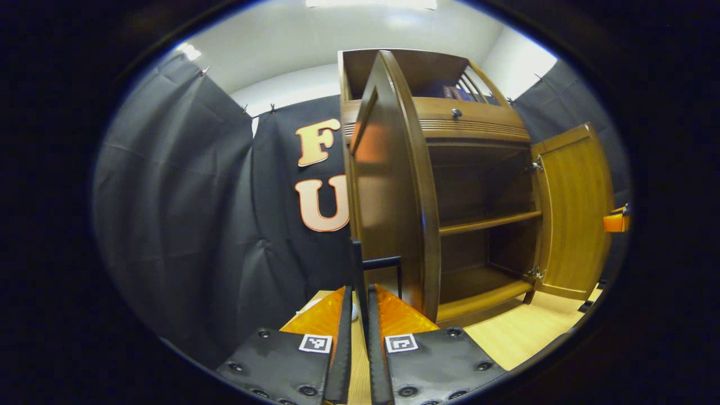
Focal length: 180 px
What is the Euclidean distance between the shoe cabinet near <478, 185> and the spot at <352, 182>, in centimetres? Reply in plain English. Approximately 64.9 centimetres.
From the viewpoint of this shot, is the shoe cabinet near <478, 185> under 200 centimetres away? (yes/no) Yes.
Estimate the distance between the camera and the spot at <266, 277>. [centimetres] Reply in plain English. Looks like 83.2 centimetres.
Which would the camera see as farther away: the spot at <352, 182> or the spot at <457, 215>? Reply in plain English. Farther: the spot at <457, 215>
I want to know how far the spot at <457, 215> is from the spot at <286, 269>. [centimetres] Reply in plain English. Roughly 98.3 centimetres in a straight line.
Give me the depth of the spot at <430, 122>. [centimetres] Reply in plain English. That's 37.7 centimetres.
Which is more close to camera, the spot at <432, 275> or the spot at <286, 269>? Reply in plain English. The spot at <432, 275> is nearer the lens.
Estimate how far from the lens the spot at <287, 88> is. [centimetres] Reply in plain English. It's 118.2 centimetres away.
